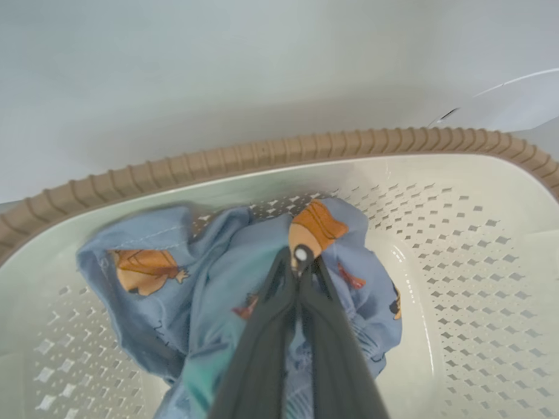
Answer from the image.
camera to the point at (383,249) distance pls
In millimeters, please. A rough figure will do. Digits only.
Answer: 263
Can you measure the point at (438,203) to the point at (422,68) (millimeters)? A rough figure will do. Digits only.
Answer: 96
Which one is closer up, the point at (460,266) or the point at (422,68)?
Answer: point at (422,68)
Compared with the point at (11,326), is the point at (499,404) farther from the camera? Write 1 for yes and 0 for no.
Answer: 1
What's the z-distance of the point at (438,203) from the camera (millimeters)? A rough figure will do. Digits only.
Answer: 190
